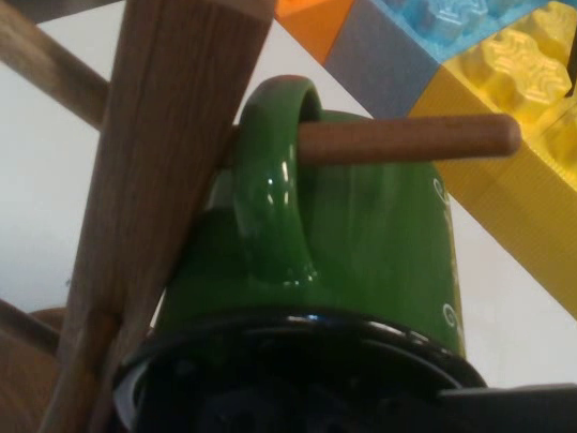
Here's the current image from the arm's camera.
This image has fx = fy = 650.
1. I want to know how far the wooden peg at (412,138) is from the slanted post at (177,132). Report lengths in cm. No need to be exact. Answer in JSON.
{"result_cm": 5}
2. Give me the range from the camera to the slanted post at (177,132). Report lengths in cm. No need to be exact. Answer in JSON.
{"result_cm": 12}
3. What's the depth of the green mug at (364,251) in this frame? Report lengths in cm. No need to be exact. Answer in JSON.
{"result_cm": 14}
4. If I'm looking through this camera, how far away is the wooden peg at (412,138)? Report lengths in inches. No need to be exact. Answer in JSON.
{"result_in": 5}
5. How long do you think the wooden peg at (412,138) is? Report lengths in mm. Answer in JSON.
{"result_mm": 44}
